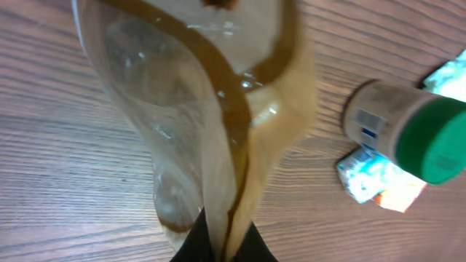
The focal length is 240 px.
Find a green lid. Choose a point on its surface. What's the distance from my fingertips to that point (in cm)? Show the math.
Where the fingertips would meet: pixel (230, 216), depth: about 9.5 cm
Green lid: pixel (431, 146), depth: about 16.7 cm
Forward = object depth - fingertip depth = 16.7 - 9.5 = 7.2 cm
Right of the fingertips: about 14.4 cm
Down from the fingertips: about -2.3 cm
Distance = sqrt(forward^2 + right^2 + down^2) = sqrt(7.2^2 + 14.4^2 + (-2.3)^2) = 16.3 cm
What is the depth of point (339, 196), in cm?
29.5
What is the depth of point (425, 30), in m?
0.232
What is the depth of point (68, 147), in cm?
16.5
